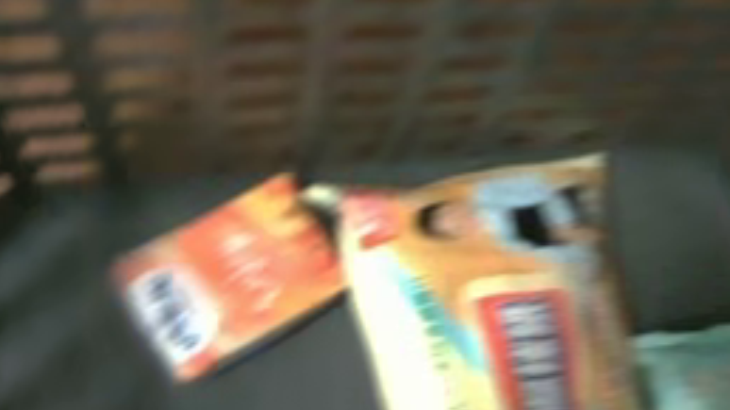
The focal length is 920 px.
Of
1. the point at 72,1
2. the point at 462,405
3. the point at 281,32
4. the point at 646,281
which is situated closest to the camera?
the point at 72,1

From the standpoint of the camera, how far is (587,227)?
1.276 ft

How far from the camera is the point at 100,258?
39.0 cm

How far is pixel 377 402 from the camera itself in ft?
1.27

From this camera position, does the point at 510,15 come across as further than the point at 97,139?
No

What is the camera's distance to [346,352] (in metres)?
0.39

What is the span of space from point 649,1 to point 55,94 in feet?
0.64

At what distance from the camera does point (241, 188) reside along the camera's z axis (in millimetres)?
401

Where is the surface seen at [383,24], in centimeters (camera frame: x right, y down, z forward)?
(0.7, -5.7, 29.8)

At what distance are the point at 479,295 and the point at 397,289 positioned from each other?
0.03 m

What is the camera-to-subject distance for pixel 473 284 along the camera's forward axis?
35.1cm

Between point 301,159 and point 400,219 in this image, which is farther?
point 301,159

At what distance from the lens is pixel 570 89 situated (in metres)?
0.35

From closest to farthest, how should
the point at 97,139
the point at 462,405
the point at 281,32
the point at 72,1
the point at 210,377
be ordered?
the point at 72,1, the point at 281,32, the point at 462,405, the point at 97,139, the point at 210,377

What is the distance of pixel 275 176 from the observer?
402 mm

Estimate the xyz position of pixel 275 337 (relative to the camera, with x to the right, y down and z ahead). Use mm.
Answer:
(-33, 52, 369)

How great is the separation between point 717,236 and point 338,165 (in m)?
0.18

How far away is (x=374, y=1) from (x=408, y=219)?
10.5cm

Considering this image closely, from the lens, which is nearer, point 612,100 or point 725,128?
point 612,100

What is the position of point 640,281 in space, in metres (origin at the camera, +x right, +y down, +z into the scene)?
(0.127, 0.035, 0.410)

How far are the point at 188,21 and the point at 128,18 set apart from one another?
0.053ft

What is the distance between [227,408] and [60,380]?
62mm

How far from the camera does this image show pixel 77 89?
0.32 meters
